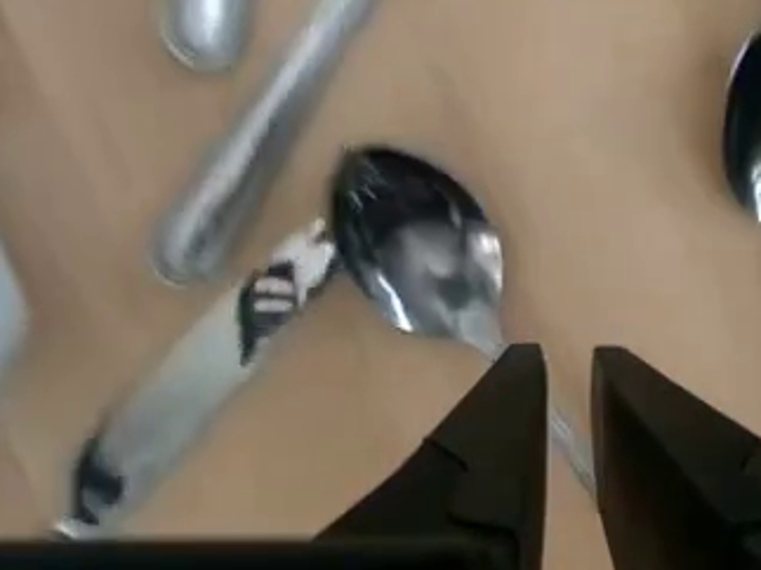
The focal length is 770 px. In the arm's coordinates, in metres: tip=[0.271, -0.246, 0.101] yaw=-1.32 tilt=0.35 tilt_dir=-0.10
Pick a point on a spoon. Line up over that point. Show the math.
Spoon: at (420, 269)
Spot straight below the gripper: (482, 317)
Offset right in the image ≈ -0.016 m
Offset up in the image ≈ 0.012 m
Image right, in the arm's axes = (cos(yaw), sin(yaw)) = (cos(-1.32), sin(-1.32)) = (0.248, -0.969)
Image up, in the arm's axes = (-sin(yaw), cos(yaw)) = (0.969, 0.248)
Move = offset right × image right + offset up × image up = -0.016 × (0.248, -0.969) + 0.012 × (0.969, 0.248) = (0.008, 0.018) m
Target = tip + move = (0.271, -0.246) + (0.008, 0.018) = (0.279, -0.228) m
Distance to move = √(0.008² + 0.018²) = 0.01970 m
Lined up before the move (within 0.02 m)? 0.01970 < 0.02, so yes
